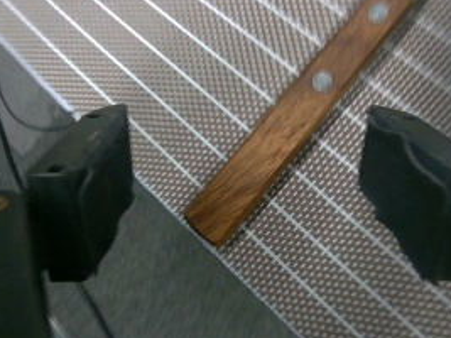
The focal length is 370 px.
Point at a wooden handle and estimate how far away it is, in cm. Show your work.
Location: (223, 203)
Endpoints: (283, 96), (318, 125)
Apparent span = sqrt((318 - 283)^2 + (125 - 96)^2) = 45 px
Physical span ≈ 1.4 cm
Distance = focal length * physical span / apparent span = 370 * 1.4 / 45 = 11.5 cm
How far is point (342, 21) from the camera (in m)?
0.125
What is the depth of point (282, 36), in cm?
12.8
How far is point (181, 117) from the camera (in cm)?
13.2
